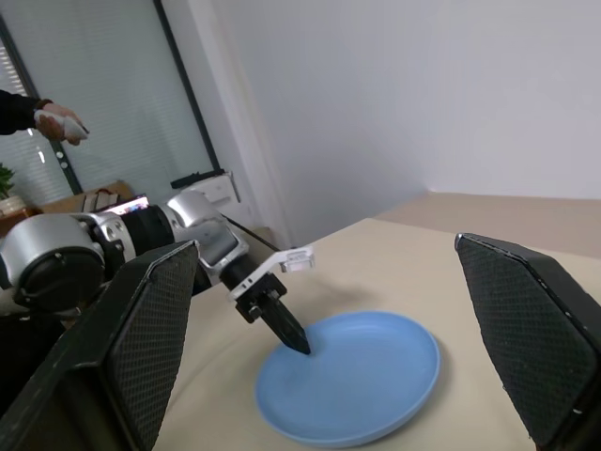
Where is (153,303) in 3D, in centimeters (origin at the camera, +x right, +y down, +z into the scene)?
(-2.7, 1.5, 7.0)

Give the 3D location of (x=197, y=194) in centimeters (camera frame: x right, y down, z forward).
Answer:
(-10.6, -3.3, 40.7)

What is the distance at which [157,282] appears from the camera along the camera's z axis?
0.239 ft

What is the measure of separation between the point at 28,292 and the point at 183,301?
0.273 meters

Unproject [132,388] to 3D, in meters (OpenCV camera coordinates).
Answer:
(-0.027, 0.028, 0.062)

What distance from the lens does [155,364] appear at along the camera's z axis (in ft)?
0.231

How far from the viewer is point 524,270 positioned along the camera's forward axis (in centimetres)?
7.2

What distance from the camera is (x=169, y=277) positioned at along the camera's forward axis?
0.259 ft

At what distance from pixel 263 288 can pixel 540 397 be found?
0.345 meters

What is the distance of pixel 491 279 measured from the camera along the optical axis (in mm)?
84

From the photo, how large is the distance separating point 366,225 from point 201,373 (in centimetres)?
50.2

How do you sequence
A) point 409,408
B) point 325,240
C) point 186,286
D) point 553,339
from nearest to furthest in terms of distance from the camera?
point 553,339 → point 186,286 → point 409,408 → point 325,240

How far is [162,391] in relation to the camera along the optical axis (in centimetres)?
7.3

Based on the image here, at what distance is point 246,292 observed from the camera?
0.397 metres

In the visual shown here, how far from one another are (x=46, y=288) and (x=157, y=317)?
28.1 centimetres

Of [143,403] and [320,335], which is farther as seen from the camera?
[320,335]

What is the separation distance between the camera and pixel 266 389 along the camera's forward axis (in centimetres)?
36.7

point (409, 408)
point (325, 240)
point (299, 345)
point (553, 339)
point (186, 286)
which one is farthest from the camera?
point (325, 240)

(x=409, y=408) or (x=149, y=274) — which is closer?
(x=149, y=274)

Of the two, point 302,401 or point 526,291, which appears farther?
point 302,401

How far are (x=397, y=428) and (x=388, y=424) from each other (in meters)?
0.021

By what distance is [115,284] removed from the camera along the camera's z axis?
71mm
